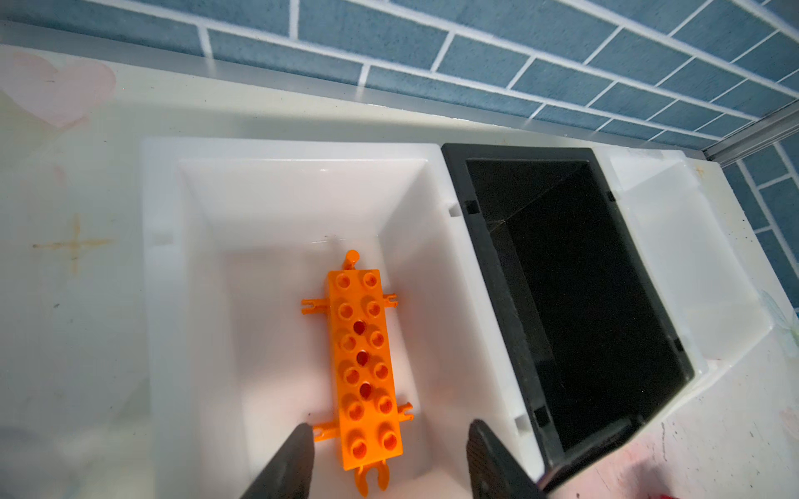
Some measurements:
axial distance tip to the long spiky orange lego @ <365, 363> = 53 mm
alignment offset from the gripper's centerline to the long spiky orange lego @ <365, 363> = left 14 mm and down 26 mm
